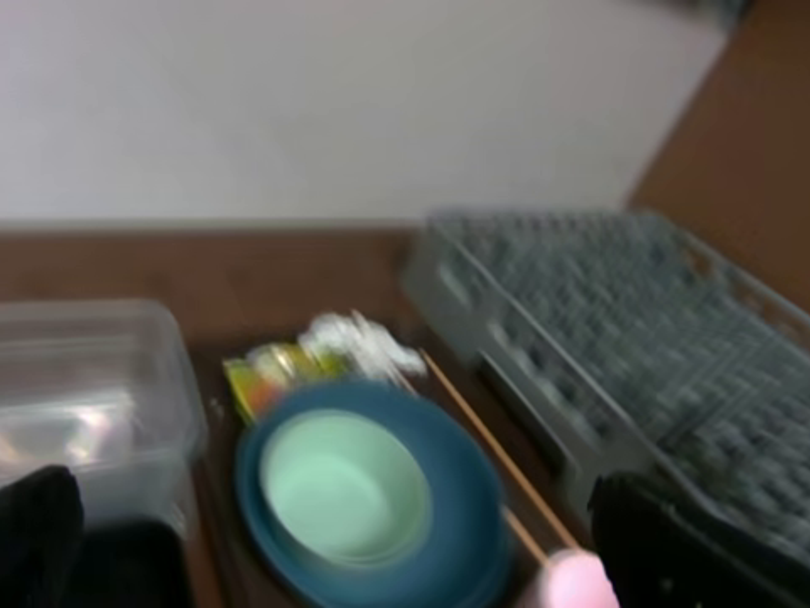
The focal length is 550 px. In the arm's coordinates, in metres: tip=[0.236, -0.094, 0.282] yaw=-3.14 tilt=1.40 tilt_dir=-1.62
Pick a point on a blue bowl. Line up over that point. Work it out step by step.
Blue bowl: pixel (454, 573)
Going straight down, the gripper lands: below the image
Error right in the image ~ 0.159 m
Error up in the image ~ 0.142 m
Image right, in the arm's axes = (cos(yaw), sin(yaw)) = (cos(-3.14), sin(-3.14)) = (-1.000, -0.002)
Image up, in the arm's axes = (-sin(yaw), cos(yaw)) = (0.002, -1.000)
Move = error right * image right + error up * image up = 0.159 * (-1.000, -0.002) + 0.142 * (0.002, -1.000) = (-0.159, -0.142) m
Goal = tip + move = (0.236, -0.094) + (-0.159, -0.142) = (0.077, -0.236) m
Distance to move = sqrt((-0.159)**2 + (-0.142)**2) = 0.213 m
Lined up before moving (within 0.02 m)? 0.213 >= 0.02, so no
